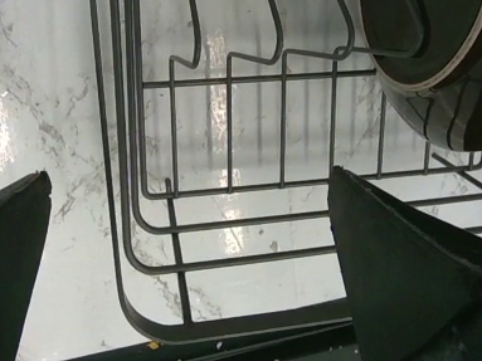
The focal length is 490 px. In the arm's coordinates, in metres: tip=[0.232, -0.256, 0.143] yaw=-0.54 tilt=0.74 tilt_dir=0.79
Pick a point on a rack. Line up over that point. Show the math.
Rack: pixel (140, 186)
Spot straight below the gripper: (141, 118)
Offset right in the picture ≈ -0.001 m
Offset up in the picture ≈ -0.039 m
Picture right, in the arm's axes = (cos(yaw), sin(yaw)) = (cos(-0.54), sin(-0.54)) = (0.858, -0.514)
Picture up, in the arm's axes = (-sin(yaw), cos(yaw)) = (0.514, 0.858)
Move = offset right × picture right + offset up × picture up = -0.001 × (0.858, -0.514) + (-0.039) × (0.514, 0.858) = (-0.021, -0.033) m
New position = tip + move = (0.232, -0.256) + (-0.021, -0.033) = (0.211, -0.289) m
Distance to move = √((-0.021)² + (-0.033)²) = 0.039 m
Lined up already (within 0.02 m)? 0.039 ≥ 0.02, so no
